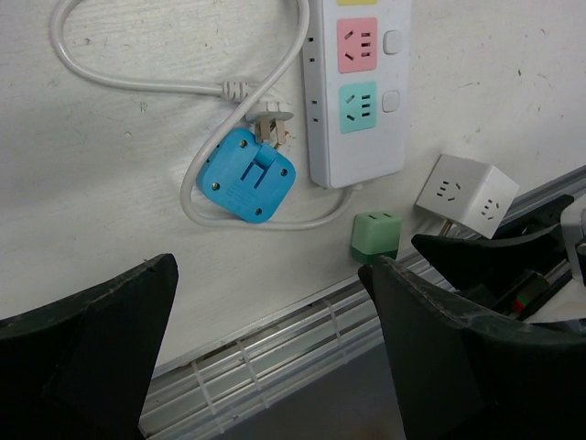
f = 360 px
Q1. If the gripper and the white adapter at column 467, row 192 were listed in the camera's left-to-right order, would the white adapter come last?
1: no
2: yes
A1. 2

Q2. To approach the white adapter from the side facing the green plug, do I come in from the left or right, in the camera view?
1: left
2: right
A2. 1

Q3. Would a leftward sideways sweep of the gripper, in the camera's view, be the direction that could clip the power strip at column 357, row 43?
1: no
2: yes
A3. 1

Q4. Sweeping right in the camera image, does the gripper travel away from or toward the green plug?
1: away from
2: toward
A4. 2

